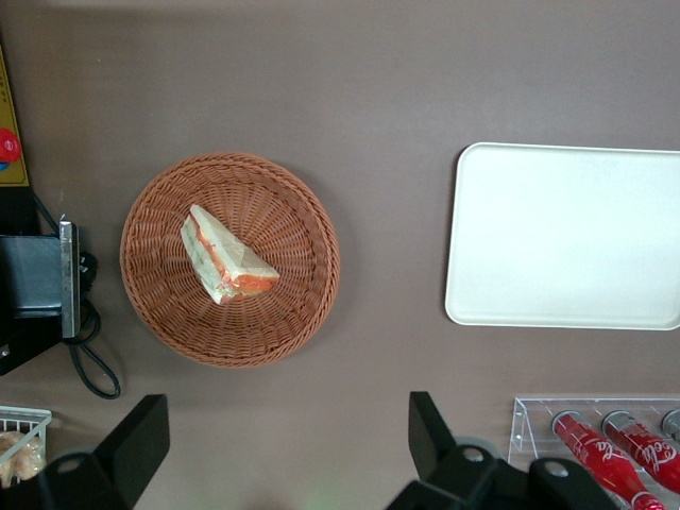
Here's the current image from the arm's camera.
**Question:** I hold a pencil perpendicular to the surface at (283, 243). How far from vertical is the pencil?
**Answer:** Approx. 3°

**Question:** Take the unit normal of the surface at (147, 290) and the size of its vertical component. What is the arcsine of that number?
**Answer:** Approx. 31°

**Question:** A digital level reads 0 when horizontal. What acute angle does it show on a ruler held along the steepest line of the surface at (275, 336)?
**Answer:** Approx. 52°

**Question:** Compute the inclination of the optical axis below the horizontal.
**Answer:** Approx. 79°

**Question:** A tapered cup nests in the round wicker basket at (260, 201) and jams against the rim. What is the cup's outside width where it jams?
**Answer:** Approx. 27.4 centimeters

